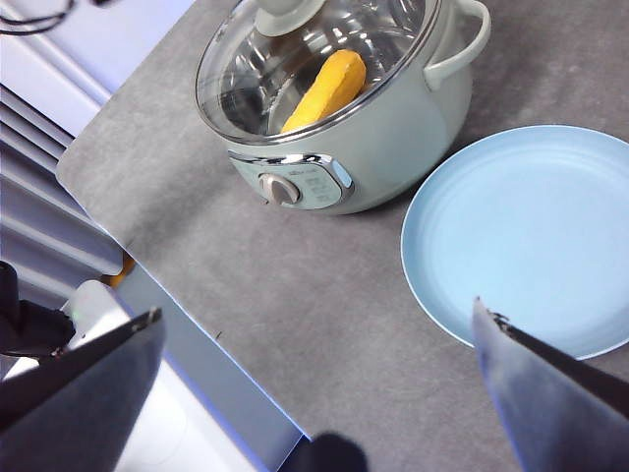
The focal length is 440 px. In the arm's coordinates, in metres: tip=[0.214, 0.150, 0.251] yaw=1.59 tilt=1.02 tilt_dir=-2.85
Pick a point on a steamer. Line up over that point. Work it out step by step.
Steamer: pixel (373, 138)
Going straight down, the gripper lands at: (450, 445)
Offset right in the image ≈ -0.011 m
Offset up in the image ≈ 0.205 m
Image right, in the arm's axes = (cos(yaw), sin(yaw)) = (cos(1.59), sin(1.59)) = (-0.019, 1.000)
Image up, in the arm's axes = (-sin(yaw), cos(yaw)) = (-1.000, -0.019)
Move = offset right × image right + offset up × image up = -0.011 × (-0.019, 1.000) + 0.205 × (-1.000, -0.019) = (-0.205, -0.015) m
Goal = tip + move = (0.214, 0.150) + (-0.205, -0.015) = (0.009, 0.135) m
Distance to move = √((-0.205)² + (-0.015)²) = 0.206 m
Lined up before moving (within 0.02 m)? 0.206 ≥ 0.02, so no
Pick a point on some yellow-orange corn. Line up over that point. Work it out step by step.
Yellow-orange corn: pixel (329, 88)
Going straight down, the gripper lands at: (450, 445)
Offset right in the image ≈ -0.054 m
Offset up in the image ≈ 0.302 m
Image right, in the arm's axes = (cos(yaw), sin(yaw)) = (cos(1.59), sin(1.59)) = (-0.019, 1.000)
Image up, in the arm's axes = (-sin(yaw), cos(yaw)) = (-1.000, -0.019)
Move = offset right × image right + offset up × image up = -0.054 × (-0.019, 1.000) + 0.302 × (-1.000, -0.019) = (-0.301, -0.060) m
Goal = tip + move = (0.214, 0.150) + (-0.301, -0.060) = (-0.087, 0.090) m
Distance to move = √((-0.301)² + (-0.060)²) = 0.307 m
Lined up before moving (within 0.02 m)? 0.307 ≥ 0.02, so no
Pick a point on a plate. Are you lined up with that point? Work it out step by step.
Plate: pixel (531, 237)
Going straight down, the gripper lands at: (450, 445)
Offset right in the image ≈ 0.088 m
Offset up in the image ≈ 0.145 m
Image right, in the arm's axes = (cos(yaw), sin(yaw)) = (cos(1.59), sin(1.59)) = (-0.019, 1.000)
Image up, in the arm's axes = (-sin(yaw), cos(yaw)) = (-1.000, -0.019)
Move = offset right × image right + offset up × image up = 0.088 × (-0.019, 1.000) + 0.145 × (-1.000, -0.019) = (-0.147, 0.085) m
Goal = tip + move = (0.214, 0.150) + (-0.147, 0.085) = (0.067, 0.235) m
Distance to move = √((-0.147)² + 0.085²) = 0.170 m
Lined up (within 0.02 m)? 0.170 ≥ 0.02, so no
